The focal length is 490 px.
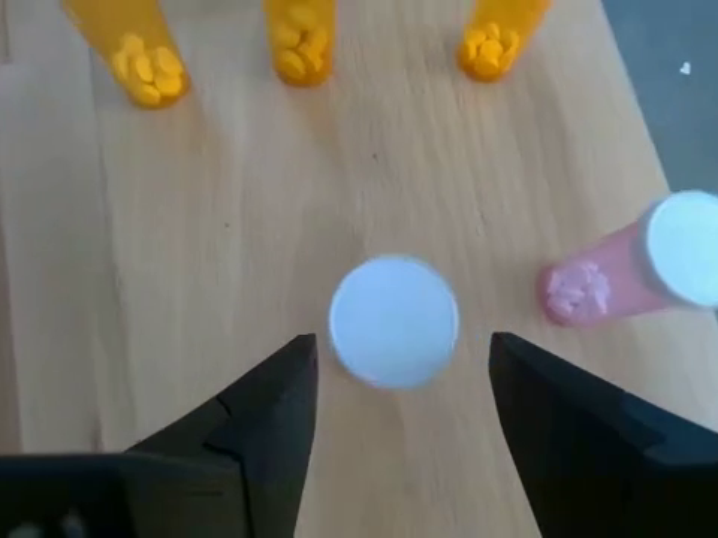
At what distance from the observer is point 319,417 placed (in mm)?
148

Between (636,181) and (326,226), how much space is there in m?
0.11

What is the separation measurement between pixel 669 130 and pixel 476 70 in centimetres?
136.7

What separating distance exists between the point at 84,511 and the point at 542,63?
194 millimetres

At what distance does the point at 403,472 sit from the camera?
14.7 cm

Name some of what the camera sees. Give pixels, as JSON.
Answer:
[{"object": "white-capped pink bottle", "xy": [392, 323]}]

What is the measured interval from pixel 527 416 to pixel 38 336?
30.0 centimetres

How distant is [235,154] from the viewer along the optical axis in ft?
0.54

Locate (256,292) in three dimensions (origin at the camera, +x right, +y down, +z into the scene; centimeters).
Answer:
(-3.3, 0.7, 15.5)

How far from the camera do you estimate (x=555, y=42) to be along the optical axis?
18.2cm

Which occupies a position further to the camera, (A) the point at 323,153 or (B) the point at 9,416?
(B) the point at 9,416

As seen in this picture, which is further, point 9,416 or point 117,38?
point 9,416

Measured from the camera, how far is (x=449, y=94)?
0.17 metres

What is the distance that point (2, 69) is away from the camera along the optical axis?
321 mm

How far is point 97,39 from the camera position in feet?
0.47

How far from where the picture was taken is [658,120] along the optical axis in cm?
126.2

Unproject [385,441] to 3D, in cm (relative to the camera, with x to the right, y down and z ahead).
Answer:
(0.8, 5.3, 14.8)

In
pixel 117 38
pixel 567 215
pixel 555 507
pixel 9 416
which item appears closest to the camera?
pixel 555 507
